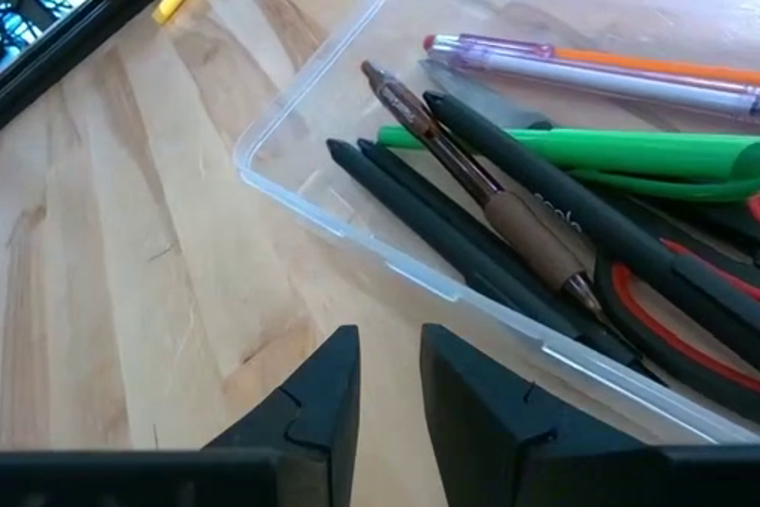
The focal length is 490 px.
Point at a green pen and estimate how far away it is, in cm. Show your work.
Location: (595, 150)
Edges: (662, 195), (665, 132)
Span in the image = √((665 − 662)² + (195 − 132)²) = 63 px
Actual span ≈ 1.6 cm
Distance = focal length × actual span ÷ span in the image = 490 × 1.6 ÷ 63 = 12.4 cm
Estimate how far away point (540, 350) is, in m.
0.13
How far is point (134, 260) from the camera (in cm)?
25.0
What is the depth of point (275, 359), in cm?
17.8
